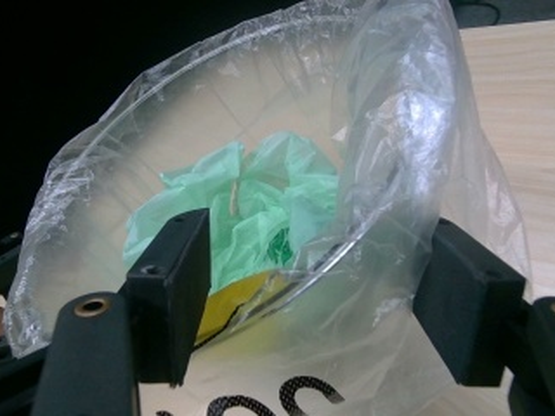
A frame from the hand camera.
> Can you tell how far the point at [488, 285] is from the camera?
It's roughly 0.069 m from the lens.
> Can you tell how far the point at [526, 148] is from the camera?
It's roughly 0.267 m from the lens.
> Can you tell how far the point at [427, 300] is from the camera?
It's roughly 0.088 m from the lens.
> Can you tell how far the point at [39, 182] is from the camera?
It's roughly 0.982 m from the lens.
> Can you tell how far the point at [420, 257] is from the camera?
It's roughly 0.088 m from the lens.
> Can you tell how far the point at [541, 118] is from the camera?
It's roughly 0.278 m from the lens.
